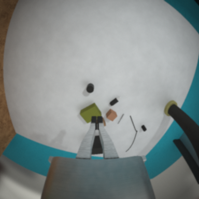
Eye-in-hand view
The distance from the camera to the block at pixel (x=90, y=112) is 35.6 cm.
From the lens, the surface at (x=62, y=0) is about 18.8 cm away.
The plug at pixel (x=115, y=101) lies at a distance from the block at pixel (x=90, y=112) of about 10.7 cm.
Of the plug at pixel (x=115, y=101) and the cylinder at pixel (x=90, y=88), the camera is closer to the cylinder.
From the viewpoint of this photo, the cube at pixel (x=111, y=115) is 36.5 cm away.
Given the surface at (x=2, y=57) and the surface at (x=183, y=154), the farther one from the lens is the surface at (x=183, y=154).
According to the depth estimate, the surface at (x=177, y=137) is 165.9 cm from the camera.
